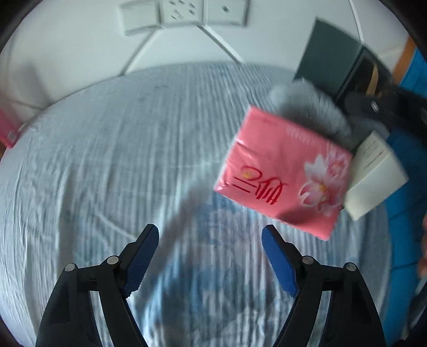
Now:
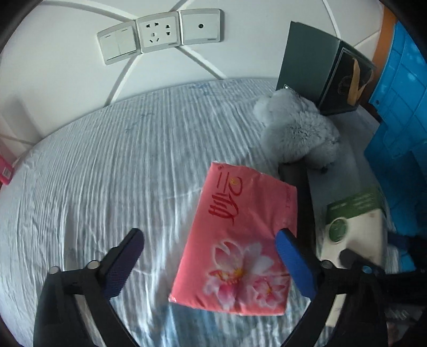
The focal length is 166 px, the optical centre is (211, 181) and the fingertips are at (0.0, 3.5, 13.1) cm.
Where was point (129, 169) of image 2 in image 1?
[136, 136]
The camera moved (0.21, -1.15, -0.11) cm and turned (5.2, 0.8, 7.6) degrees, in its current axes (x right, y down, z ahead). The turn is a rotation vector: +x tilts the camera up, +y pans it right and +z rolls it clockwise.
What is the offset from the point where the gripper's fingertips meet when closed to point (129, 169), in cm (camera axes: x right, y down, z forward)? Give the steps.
Match in image 1: (136, 136)
Lens distortion: too large to triangulate
Depth by eye ≈ 19.6 cm
Right of the camera ≈ -10.6 cm
Down from the camera ≈ -1.6 cm
Offset = (right, down, depth) − fingertips = (-10.6, -1.6, 19.6) − (0.0, 3.5, 13.1) = (-10.6, -5.1, 6.5) cm
Would closing now pinch that exact spot? no
